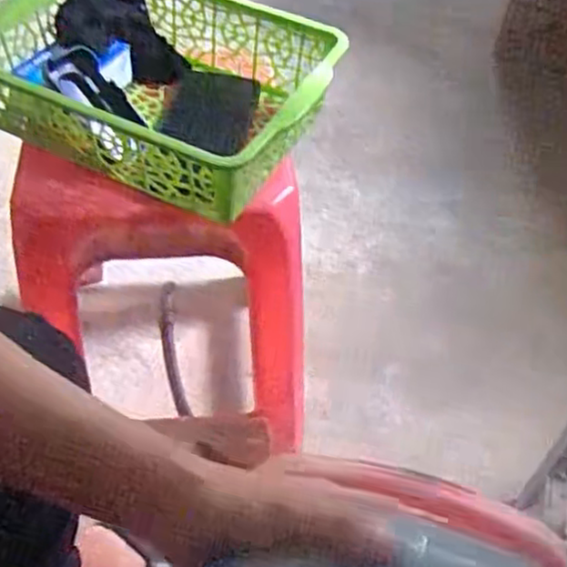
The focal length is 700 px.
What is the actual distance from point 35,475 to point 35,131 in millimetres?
344

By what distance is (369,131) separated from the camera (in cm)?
147.3

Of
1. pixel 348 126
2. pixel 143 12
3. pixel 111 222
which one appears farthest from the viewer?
pixel 348 126

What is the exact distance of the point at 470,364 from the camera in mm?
1037

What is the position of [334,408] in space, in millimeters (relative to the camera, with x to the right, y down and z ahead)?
(74, 180, 1028)

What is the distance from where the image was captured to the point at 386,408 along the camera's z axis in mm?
1013

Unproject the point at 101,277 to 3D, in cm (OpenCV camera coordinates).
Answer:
(-28.9, -1.0, 111.4)

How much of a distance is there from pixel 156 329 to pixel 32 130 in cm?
49.8

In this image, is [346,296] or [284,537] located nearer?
[284,537]

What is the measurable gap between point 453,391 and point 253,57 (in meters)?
0.557

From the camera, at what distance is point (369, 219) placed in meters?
1.266

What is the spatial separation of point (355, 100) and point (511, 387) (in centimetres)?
75.2

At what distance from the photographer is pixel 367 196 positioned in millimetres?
1315

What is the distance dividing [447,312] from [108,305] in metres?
0.533

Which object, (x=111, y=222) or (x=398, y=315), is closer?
(x=111, y=222)

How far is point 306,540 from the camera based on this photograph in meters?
0.347

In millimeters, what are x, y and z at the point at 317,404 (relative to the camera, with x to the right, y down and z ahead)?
(49, 175, 1029)

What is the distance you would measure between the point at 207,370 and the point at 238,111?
487 millimetres

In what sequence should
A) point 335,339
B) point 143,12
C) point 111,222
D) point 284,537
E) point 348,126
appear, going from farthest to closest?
point 348,126, point 335,339, point 143,12, point 111,222, point 284,537

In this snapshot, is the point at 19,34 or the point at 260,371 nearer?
the point at 19,34

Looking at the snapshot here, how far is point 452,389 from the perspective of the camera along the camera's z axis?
1006 mm

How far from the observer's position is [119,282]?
45.03 inches

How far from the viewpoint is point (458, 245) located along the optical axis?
1.224 m
